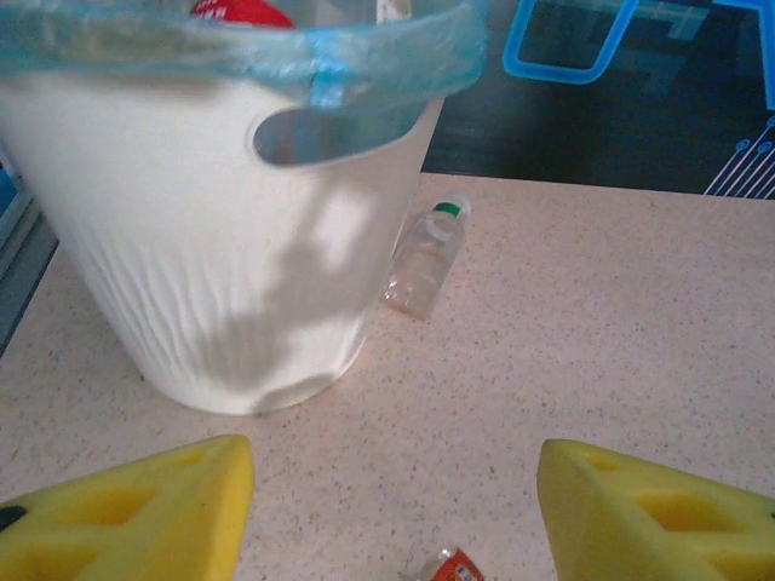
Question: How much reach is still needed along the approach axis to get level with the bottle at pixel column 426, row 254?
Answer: approx. 36.9 centimeters

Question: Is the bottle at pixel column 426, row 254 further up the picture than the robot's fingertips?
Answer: yes

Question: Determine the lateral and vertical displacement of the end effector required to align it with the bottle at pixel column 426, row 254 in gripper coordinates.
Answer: right by 3.1 centimeters / down by 11.0 centimeters

